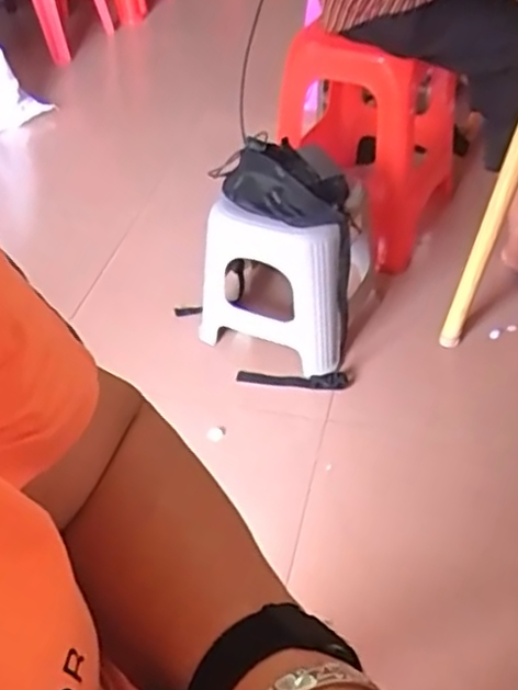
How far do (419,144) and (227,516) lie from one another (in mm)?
1834

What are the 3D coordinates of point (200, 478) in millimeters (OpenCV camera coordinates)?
(-27, 61, 327)

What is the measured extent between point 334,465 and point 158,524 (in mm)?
1111

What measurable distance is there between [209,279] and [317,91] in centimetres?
94.3

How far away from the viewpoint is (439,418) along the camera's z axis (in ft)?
4.496

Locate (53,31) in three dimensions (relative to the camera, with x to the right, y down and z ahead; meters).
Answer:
(-0.738, -1.120, 2.620)

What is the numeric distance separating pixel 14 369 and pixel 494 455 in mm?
1186

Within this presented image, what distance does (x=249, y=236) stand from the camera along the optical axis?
135.3 cm

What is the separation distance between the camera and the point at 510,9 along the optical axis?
133.8 cm

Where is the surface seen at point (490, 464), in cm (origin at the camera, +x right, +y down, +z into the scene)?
(41.0, 21.4, 128.9)

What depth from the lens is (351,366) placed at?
1482 millimetres

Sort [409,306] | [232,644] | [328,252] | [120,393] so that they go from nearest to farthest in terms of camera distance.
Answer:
[232,644], [120,393], [328,252], [409,306]

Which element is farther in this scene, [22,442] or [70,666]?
[22,442]

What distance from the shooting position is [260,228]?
1.337m

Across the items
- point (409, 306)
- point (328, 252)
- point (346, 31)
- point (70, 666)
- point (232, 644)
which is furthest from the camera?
point (409, 306)

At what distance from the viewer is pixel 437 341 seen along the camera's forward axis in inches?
60.71

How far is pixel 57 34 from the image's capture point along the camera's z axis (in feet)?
8.758

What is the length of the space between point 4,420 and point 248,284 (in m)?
1.463

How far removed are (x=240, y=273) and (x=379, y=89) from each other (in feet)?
1.605

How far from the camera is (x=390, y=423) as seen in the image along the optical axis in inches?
53.78

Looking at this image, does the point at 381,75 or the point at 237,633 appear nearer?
the point at 237,633

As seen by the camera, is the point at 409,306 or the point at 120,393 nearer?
the point at 120,393

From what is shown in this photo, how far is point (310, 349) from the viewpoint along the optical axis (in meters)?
1.428
